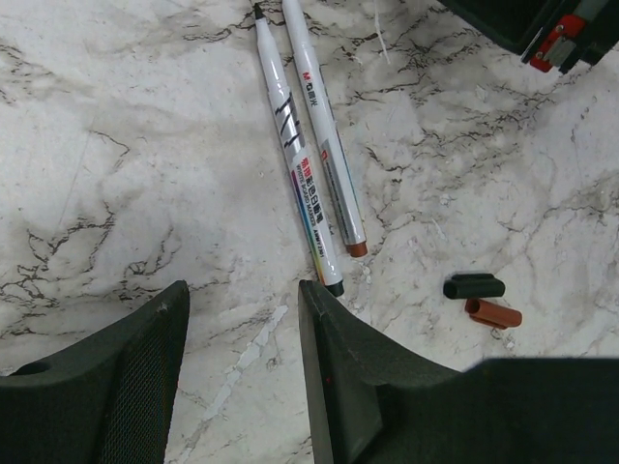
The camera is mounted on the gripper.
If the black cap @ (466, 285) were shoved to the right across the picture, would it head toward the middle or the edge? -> the edge
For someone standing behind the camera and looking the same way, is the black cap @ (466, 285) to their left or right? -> right
